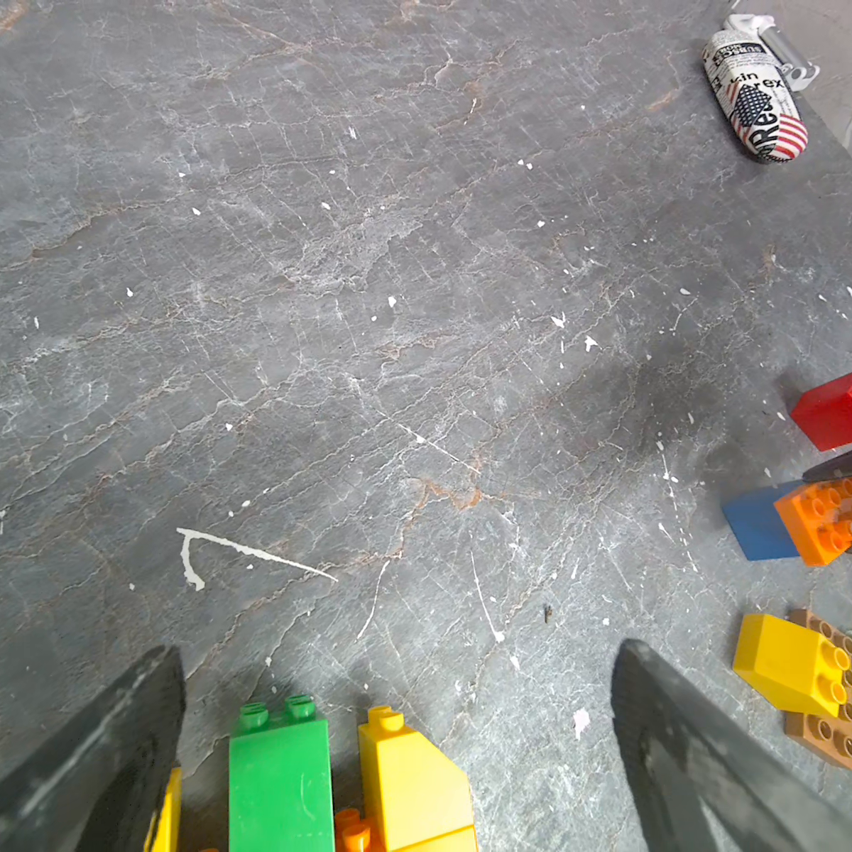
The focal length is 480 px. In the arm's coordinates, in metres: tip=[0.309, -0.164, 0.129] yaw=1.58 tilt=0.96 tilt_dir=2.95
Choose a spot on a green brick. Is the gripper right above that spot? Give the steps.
Green brick: pixel (278, 743)
Spot straight below the gripper: (318, 670)
Offset right in the image ≈ -0.016 m
Offset up in the image ≈ -0.019 m
Image right, in the arm's axes = (cos(yaw), sin(yaw)) = (cos(1.58), sin(1.58)) = (-0.009, 1.000)
Image up, in the arm's axes = (-sin(yaw), cos(yaw)) = (-1.000, -0.009)
Move = offset right × image right + offset up × image up = -0.016 × (-0.009, 1.000) + (-0.019) × (-1.000, -0.009) = (0.019, -0.016) m
Target = tip + move = (0.309, -0.164) + (0.019, -0.016) = (0.328, -0.180) m
Distance to move = √(0.019² + (-0.016)²) = 0.025 m
Lined up (within 0.02 m)? 0.025 ≥ 0.02, so no
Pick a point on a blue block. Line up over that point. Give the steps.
Blue block: pixel (751, 516)
Spot straight below the gripper: (318, 670)
Offset right in the image ≈ 0.237 m
Offset up in the image ≈ 0.071 m
Image right, in the arm's axes = (cos(yaw), sin(yaw)) = (cos(1.58), sin(1.58)) = (-0.009, 1.000)
Image up, in the arm's axes = (-sin(yaw), cos(yaw)) = (-1.000, -0.009)
Move = offset right × image right + offset up × image up = 0.237 × (-0.009, 1.000) + 0.071 × (-1.000, -0.009) = (-0.073, 0.236) m
Target = tip + move = (0.309, -0.164) + (-0.073, 0.236) = (0.236, 0.072) m
Distance to move = √((-0.073)² + 0.236²) = 0.247 m
Lined up before moving (within 0.02 m)? 0.247 ≥ 0.02, so no
